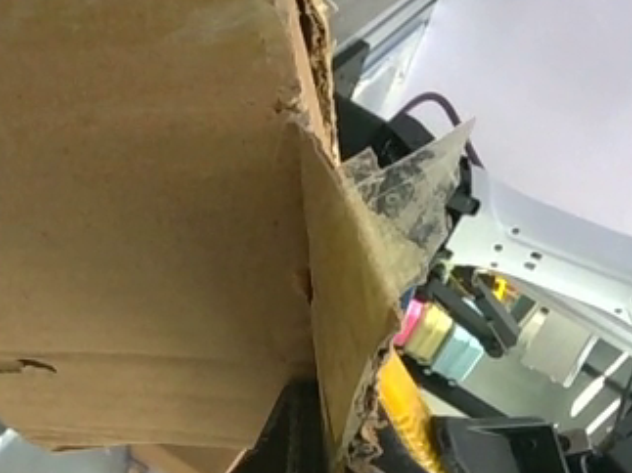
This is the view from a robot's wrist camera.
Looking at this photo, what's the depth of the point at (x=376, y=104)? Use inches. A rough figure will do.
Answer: 33in.
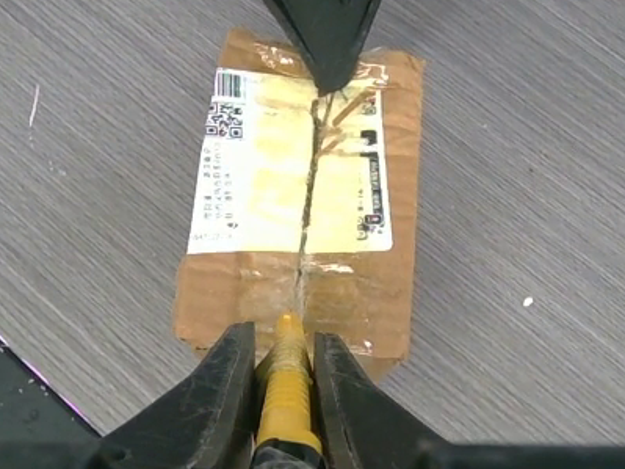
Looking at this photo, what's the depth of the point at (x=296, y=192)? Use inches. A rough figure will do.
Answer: 9in.
